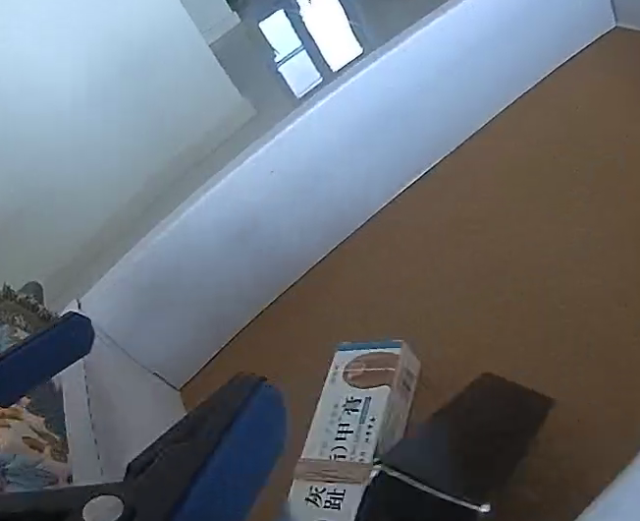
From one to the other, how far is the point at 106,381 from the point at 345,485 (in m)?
0.138

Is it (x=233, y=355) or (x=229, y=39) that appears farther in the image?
(x=229, y=39)

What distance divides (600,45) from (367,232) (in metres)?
0.218

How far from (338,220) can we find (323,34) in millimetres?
2231

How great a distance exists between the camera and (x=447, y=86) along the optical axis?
0.362 meters

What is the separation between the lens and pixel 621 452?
20.3 cm

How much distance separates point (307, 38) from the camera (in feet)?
8.063

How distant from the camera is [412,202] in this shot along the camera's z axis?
37.3cm

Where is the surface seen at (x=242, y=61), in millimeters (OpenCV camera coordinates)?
(-390, -892, 2685)

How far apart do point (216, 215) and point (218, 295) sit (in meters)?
0.049

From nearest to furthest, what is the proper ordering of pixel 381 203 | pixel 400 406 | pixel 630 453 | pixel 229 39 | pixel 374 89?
1. pixel 630 453
2. pixel 400 406
3. pixel 374 89
4. pixel 381 203
5. pixel 229 39

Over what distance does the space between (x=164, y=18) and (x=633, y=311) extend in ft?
5.894

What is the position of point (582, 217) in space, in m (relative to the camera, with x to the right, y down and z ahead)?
(0.134, -0.022, 0.290)

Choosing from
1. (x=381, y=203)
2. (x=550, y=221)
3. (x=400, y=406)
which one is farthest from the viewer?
(x=381, y=203)

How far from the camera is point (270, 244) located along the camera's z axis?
0.359 metres

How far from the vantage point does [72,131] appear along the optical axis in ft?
5.782

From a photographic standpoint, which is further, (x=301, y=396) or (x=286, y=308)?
(x=286, y=308)

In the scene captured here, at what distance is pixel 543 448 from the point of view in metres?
0.224

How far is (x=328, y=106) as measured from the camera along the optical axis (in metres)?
0.336

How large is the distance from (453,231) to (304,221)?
8.9 cm

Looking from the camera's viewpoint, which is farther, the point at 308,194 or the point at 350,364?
the point at 308,194

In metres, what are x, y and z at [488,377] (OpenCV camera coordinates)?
(0.074, 0.053, 0.260)

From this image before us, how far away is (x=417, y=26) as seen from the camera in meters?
0.343
